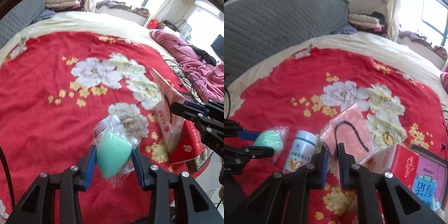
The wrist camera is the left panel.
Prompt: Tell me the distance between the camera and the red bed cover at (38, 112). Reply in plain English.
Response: 0.192 m.

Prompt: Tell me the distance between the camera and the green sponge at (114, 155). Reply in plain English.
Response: 0.098 m.

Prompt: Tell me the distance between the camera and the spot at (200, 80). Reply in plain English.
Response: 0.526 m.

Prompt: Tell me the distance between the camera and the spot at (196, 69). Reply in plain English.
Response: 0.571 m.

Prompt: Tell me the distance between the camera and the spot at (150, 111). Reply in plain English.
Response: 0.287 m.

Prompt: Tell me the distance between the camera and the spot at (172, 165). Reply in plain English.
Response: 0.224 m.

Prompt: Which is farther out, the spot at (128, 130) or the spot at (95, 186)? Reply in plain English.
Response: the spot at (128, 130)

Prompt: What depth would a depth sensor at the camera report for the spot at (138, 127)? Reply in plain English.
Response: The spot at (138, 127) sits about 0.249 m away.

